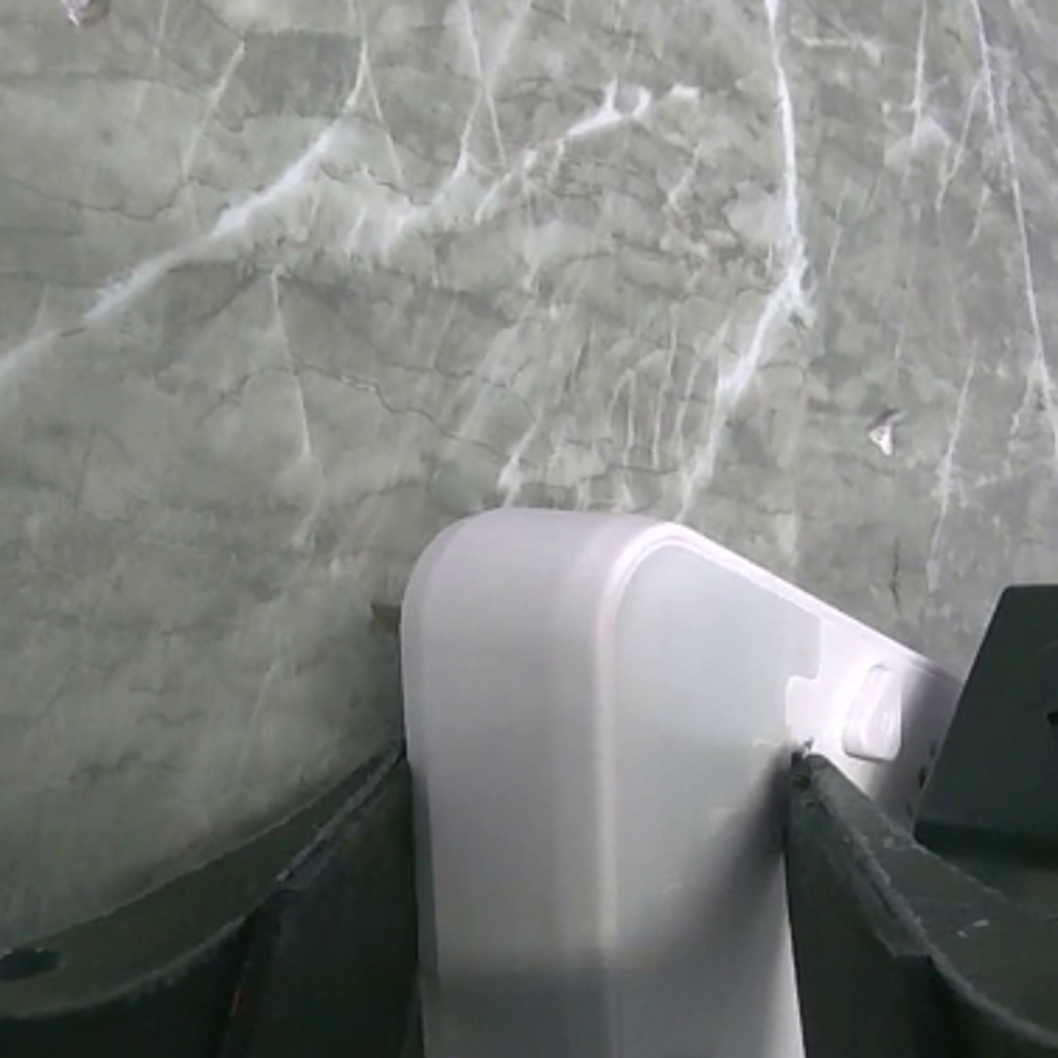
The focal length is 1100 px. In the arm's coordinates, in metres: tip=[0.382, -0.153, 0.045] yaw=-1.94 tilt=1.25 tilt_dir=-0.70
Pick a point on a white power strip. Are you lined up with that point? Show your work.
White power strip: at (618, 683)
Where the gripper would land, going straight down: (612, 771)
Gap right in the image ≈ -0.021 m
Gap up in the image ≈ 0.006 m
Image right, in the arm's axes = (cos(yaw), sin(yaw)) = (cos(-1.94), sin(-1.94)) = (-0.361, -0.933)
Image up, in the arm's axes = (-sin(yaw), cos(yaw)) = (0.933, -0.361)
Move = gap right × image right + gap up × image up = -0.021 × (-0.361, -0.933) + 0.006 × (0.933, -0.361) = (0.013, 0.017) m
Goal = tip + move = (0.382, -0.153) + (0.013, 0.017) = (0.395, -0.136) m
Length of the move = √(0.013² + 0.017²) = 0.021 m
Lined up (within 0.02 m)? 0.021 ≥ 0.02, so no
